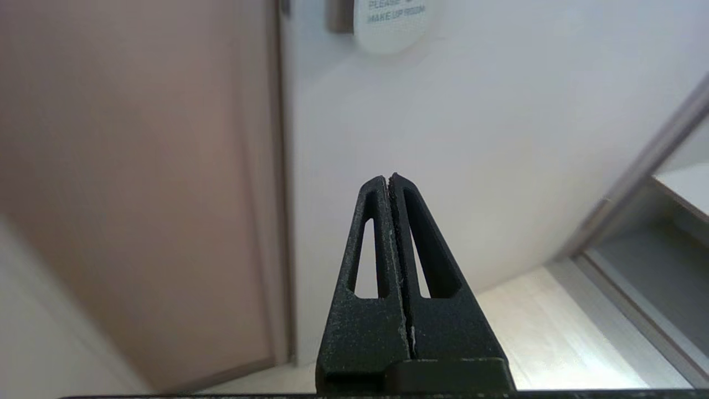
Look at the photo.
Give me the depth of the spot at pixel [260, 295]. Reply in plain English. In camera coordinates, the spot at pixel [260, 295] has a depth of 28.6 in.
From the camera's point of view, how much farther is the spot at pixel [200, 214] than the spot at pixel [152, 64]? Reply in plain English. Subtracting the depth of the spot at pixel [152, 64] from that of the spot at pixel [200, 214] gives 6.2 in.
Give me the depth of the spot at pixel [585, 362]. Reply in plain English. From the lens, the spot at pixel [585, 362] is about 39.4 in away.
Guess how far the spot at pixel [128, 356] is from the lens. Reply in plain English. From the viewpoint of this photo, the spot at pixel [128, 356] is 27.6 in away.
